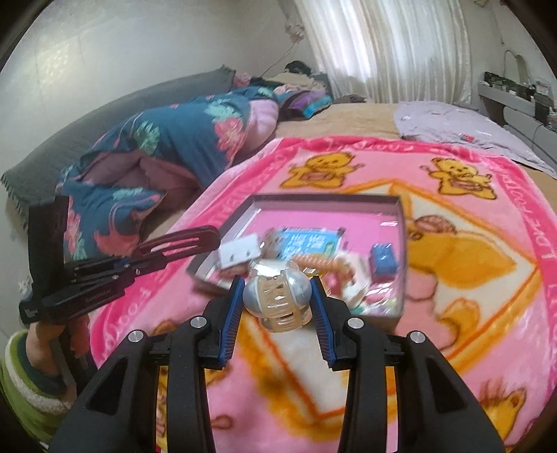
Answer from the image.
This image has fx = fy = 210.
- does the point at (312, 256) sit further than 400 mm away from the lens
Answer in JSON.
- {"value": false}
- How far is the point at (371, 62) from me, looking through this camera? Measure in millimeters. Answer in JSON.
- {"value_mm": 1714}
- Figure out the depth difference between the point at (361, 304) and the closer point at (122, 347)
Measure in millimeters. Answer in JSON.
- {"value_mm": 180}
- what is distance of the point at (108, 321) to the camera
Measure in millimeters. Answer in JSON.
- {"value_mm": 294}
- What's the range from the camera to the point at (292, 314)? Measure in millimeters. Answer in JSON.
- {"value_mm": 107}
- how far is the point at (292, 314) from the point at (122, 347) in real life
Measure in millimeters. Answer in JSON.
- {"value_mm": 84}
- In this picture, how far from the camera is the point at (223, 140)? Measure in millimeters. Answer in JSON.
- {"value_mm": 587}
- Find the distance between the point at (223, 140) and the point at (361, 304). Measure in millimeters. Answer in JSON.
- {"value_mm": 565}
